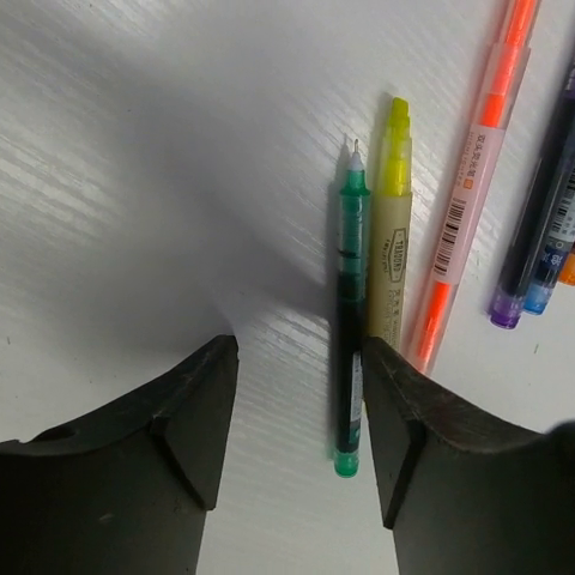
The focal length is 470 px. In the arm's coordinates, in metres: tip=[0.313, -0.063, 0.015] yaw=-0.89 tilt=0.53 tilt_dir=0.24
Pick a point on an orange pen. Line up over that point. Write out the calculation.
Orange pen: at (508, 59)
Spot straight below the gripper: (295, 339)
Error right in the picture ≈ 0.058 m
Error up in the picture ≈ 0.083 m
Picture right, in the arm's axes = (cos(yaw), sin(yaw)) = (cos(-0.89), sin(-0.89)) = (0.629, -0.777)
Picture up, in the arm's axes = (-sin(yaw), cos(yaw)) = (0.777, 0.629)
Move = error right · picture right + error up · picture up = 0.058 · (0.629, -0.777) + 0.083 · (0.777, 0.629) = (0.101, 0.007) m
Target = tip + move = (0.313, -0.063) + (0.101, 0.007) = (0.414, -0.056) m
Length of the move = √(0.101² + 0.007²) = 0.101 m
Lined up already (within 0.02 m)? 0.101 ≥ 0.02, so no
